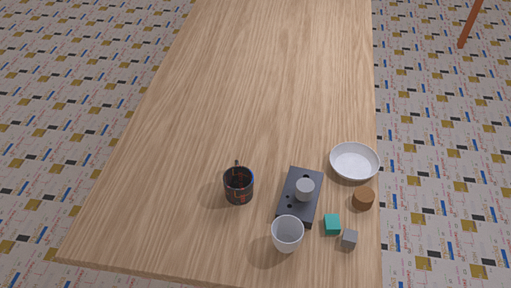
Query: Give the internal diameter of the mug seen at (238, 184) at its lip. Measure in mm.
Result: Around 65 millimetres
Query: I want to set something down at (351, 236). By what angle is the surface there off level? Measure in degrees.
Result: Around 0 degrees
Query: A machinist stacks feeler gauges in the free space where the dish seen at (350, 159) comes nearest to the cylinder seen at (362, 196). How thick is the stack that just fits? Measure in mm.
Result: Around 24 millimetres
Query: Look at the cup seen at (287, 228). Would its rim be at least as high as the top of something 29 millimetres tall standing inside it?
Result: Yes
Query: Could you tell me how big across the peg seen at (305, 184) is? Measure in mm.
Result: Around 42 millimetres
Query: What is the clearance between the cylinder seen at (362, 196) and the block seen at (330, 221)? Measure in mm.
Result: Around 54 millimetres
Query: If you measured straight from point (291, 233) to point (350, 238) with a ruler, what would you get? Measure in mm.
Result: Around 128 millimetres
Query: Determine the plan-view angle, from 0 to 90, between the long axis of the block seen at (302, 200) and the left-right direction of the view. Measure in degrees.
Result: Around 74 degrees
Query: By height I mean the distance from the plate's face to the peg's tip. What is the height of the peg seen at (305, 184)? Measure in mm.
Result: Around 35 millimetres
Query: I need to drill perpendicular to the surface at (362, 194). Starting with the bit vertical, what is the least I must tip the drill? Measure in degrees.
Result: Around 0 degrees
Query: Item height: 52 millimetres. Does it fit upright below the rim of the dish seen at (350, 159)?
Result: No
